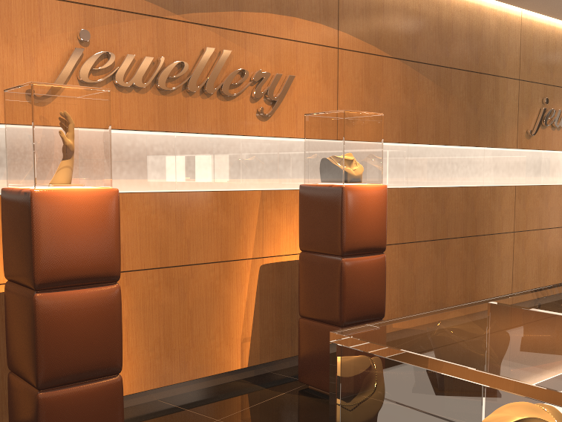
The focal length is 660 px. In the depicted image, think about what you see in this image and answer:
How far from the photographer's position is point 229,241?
4.83 m

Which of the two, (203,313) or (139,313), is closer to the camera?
(139,313)

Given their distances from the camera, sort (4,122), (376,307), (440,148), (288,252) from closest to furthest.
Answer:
(4,122) → (376,307) → (288,252) → (440,148)

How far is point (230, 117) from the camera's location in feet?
15.7

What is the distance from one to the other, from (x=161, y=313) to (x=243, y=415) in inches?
34.8

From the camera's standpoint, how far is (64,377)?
127 inches

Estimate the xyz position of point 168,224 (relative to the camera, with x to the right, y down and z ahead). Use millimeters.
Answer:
(-765, 89, 4489)

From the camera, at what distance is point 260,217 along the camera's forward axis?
16.4 feet

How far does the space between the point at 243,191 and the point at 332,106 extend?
3.72ft

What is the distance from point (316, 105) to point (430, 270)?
2.13 m

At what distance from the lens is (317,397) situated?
4621mm

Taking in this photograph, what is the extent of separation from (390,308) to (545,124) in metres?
3.15

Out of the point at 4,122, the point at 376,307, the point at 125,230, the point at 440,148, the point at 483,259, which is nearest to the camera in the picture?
the point at 4,122

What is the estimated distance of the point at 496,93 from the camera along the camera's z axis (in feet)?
22.9

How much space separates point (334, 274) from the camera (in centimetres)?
451

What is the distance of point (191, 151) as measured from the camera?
181 inches

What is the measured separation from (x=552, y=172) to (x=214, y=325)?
4.96 m

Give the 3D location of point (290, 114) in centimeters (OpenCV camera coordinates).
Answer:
(8, -75, 515)

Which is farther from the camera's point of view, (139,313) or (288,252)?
(288,252)

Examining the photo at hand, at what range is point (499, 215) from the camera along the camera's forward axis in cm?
712

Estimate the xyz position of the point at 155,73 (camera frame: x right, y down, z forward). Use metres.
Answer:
(-0.82, -0.90, 4.33)

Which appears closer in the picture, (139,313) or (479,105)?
(139,313)

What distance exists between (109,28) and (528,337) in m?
3.49
